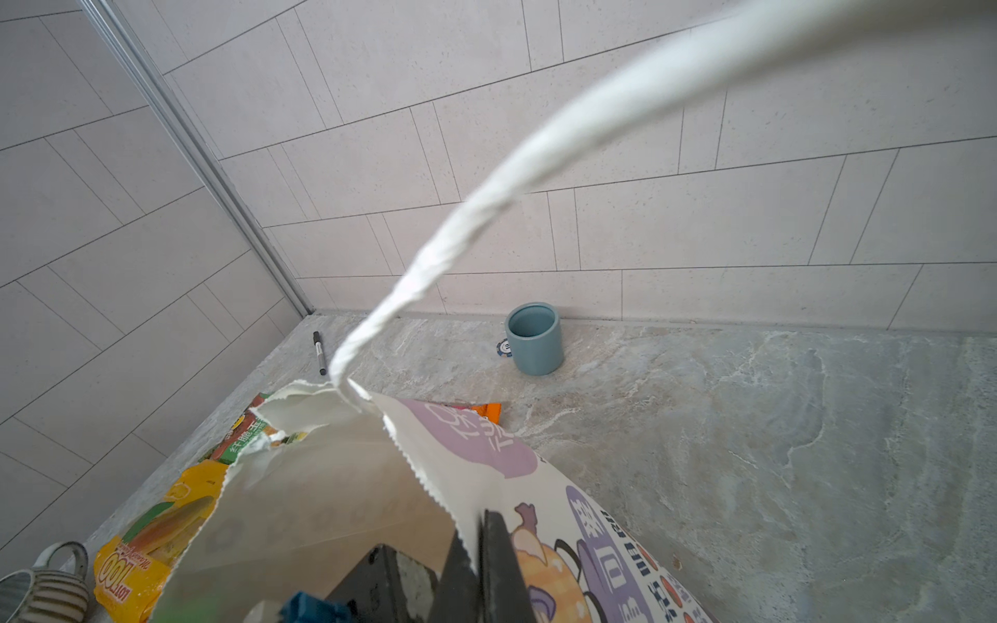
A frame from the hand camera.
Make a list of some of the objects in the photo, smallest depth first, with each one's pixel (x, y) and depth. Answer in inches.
1. yellow snack package: [131, 571], 15.1 in
2. blue mug: [533, 332], 20.7 in

